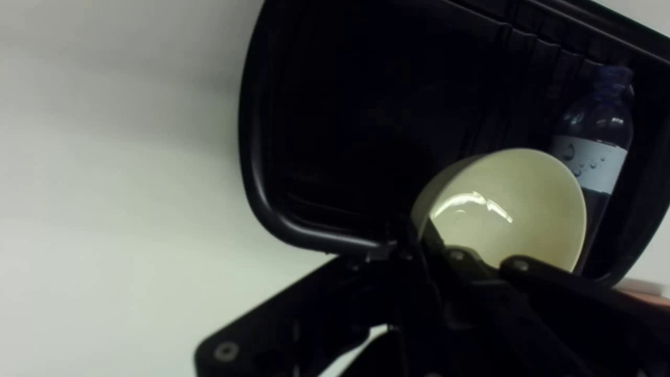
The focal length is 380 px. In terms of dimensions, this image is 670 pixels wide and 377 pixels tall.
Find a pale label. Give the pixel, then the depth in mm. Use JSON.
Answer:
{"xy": [596, 163], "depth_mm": 202}

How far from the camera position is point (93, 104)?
0.176m

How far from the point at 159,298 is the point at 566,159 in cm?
22.9

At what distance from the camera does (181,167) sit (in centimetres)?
19.0

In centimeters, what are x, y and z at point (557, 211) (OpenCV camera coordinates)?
(9.9, 1.0, 17.2)

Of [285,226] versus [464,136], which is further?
[464,136]

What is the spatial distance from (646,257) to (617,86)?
5.43 inches

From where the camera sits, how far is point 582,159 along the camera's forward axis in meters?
0.204

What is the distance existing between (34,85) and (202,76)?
71mm

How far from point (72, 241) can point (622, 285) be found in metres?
0.343

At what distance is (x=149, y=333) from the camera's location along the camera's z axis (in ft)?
0.665

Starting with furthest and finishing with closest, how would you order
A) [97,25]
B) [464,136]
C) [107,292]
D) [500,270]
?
[464,136] > [107,292] > [97,25] > [500,270]

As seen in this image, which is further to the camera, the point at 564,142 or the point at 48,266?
the point at 564,142

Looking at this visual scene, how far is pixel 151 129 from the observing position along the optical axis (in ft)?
0.603

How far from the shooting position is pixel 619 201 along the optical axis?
230 mm

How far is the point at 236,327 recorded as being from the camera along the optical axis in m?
0.094

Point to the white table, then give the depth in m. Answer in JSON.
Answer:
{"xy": [104, 235], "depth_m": 0.188}

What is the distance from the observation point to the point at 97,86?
0.576ft

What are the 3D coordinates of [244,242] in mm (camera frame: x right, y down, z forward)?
(-49, 28, 204)
